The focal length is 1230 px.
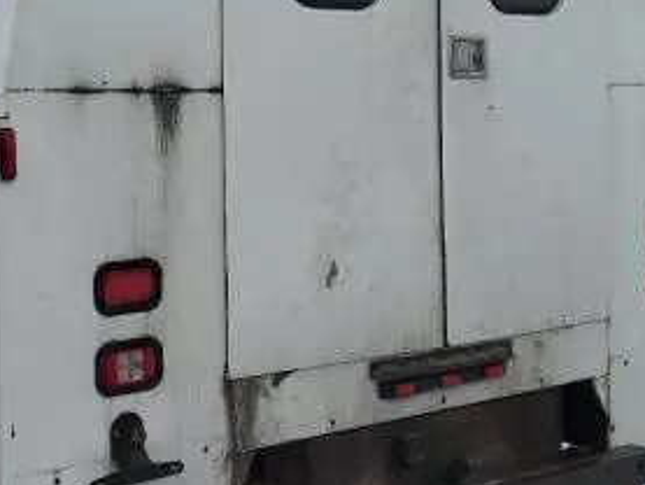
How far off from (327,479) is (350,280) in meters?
0.56

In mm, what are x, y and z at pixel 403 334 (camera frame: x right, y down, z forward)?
(230, 262, 3595)

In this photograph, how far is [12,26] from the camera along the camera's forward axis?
2.81m

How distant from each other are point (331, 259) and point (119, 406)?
0.73 m

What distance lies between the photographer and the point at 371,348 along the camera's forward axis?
352cm

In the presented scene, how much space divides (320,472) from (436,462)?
470mm

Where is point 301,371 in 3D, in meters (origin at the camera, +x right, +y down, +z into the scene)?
(-0.06, 0.35, 3.38)

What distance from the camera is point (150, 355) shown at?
3092 millimetres

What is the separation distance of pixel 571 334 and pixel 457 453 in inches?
21.5

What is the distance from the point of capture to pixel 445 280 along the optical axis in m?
3.68

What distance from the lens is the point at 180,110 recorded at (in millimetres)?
3089

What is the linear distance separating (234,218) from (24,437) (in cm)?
77

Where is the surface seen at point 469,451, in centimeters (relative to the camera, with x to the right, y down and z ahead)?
(45, 64, 391)

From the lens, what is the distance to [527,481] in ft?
12.6

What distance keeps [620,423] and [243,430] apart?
1.52m

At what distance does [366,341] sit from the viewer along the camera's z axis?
11.5 feet

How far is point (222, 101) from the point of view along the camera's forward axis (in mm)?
3166

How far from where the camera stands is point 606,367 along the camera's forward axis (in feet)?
13.6
